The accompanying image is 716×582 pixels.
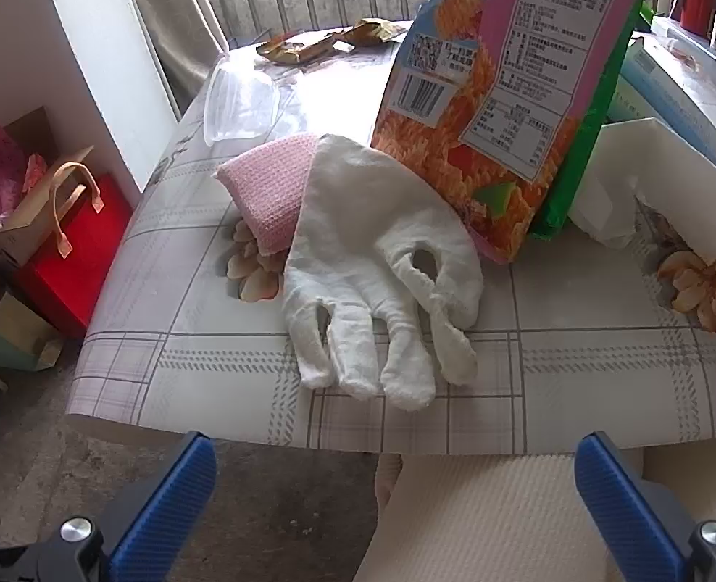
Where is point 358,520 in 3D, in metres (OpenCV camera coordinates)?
(-0.004, 0.336, 0.594)

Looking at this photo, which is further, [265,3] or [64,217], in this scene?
[265,3]

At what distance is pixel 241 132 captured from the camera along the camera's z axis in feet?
1.348

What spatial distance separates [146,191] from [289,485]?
0.484 m

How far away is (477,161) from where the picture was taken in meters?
0.241

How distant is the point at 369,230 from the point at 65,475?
2.856 feet

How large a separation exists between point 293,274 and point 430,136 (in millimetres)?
118

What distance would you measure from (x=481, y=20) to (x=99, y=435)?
340 mm

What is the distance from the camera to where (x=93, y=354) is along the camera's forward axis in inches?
10.11

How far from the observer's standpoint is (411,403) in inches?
7.42

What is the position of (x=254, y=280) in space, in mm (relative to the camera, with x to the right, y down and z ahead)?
(-64, -7, 272)

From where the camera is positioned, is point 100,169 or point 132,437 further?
point 100,169

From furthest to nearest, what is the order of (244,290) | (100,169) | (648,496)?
(100,169), (244,290), (648,496)

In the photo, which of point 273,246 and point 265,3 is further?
point 265,3

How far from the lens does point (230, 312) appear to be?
0.257m

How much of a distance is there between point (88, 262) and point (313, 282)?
0.919 metres

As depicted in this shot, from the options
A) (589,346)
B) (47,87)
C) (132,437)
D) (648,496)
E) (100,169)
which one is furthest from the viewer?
(100,169)

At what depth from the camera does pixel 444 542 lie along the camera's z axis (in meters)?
0.171

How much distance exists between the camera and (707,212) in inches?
7.67

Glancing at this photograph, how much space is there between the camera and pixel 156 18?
3.361ft

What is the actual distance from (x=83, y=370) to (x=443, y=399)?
22.6cm

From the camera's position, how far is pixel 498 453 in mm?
182

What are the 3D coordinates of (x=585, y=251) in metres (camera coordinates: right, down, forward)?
(0.134, -0.025, 0.239)
